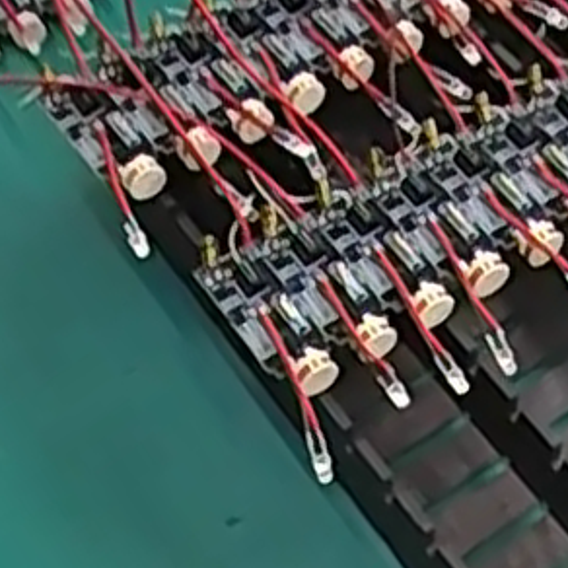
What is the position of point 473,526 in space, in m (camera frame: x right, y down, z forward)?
(0.045, 0.057, 0.294)

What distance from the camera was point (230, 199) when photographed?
0.301 m

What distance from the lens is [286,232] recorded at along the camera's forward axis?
30.0 cm

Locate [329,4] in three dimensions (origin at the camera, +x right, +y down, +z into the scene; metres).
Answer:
(0.012, -0.073, 0.341)

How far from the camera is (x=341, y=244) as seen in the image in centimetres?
29.9

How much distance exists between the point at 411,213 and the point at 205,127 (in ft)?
0.184

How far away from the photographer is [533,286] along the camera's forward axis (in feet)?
1.070

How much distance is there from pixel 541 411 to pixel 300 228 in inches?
2.90

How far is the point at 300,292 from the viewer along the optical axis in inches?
11.45

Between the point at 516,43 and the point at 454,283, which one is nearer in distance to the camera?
the point at 454,283

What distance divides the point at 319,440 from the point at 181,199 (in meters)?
0.080

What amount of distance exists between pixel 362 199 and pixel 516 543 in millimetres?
89

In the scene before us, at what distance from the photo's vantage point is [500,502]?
29.7 centimetres

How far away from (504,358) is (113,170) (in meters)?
0.105

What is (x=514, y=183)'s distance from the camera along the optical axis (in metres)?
0.304

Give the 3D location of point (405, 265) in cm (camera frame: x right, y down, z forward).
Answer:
(2.8, -0.4, 29.4)

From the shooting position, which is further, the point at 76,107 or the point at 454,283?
the point at 76,107

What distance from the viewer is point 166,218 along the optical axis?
313 mm

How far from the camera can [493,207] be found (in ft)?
0.987

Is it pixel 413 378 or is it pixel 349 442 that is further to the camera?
pixel 413 378

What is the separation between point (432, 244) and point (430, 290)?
0.015m
